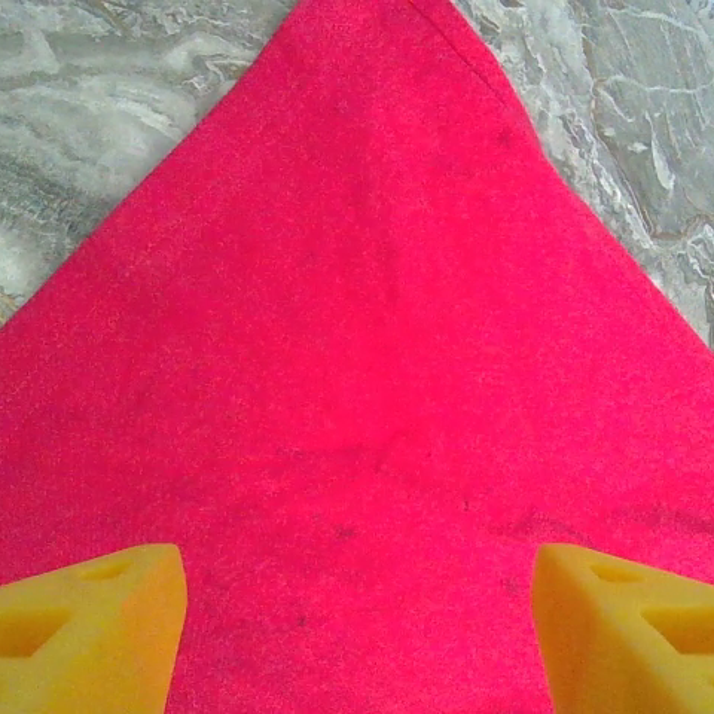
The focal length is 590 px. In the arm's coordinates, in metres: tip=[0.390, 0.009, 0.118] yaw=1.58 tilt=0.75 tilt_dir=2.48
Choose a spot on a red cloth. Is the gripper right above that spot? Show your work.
Red cloth: pixel (353, 360)
Going straight down, the gripper lands at: (196, 505)
Offset right in the picture ≈ 0.054 m
Offset up in the picture ≈ 0.047 m
Picture right, in the arm's axes = (cos(yaw), sin(yaw)) = (cos(1.58), sin(1.58)) = (-0.009, 1.000)
Picture up, in the arm's axes = (-sin(yaw), cos(yaw)) = (-1.000, -0.009)
Move = offset right × picture right + offset up × picture up = 0.054 × (-0.009, 1.000) + 0.047 × (-1.000, -0.009) = (-0.047, 0.054) m
Goal = tip + move = (0.390, 0.009) + (-0.047, 0.054) = (0.343, 0.063) m
Distance to move = √((-0.047)² + 0.054²) = 0.072 m
Lined up (within 0.02 m)? 0.072 ≥ 0.02, so no
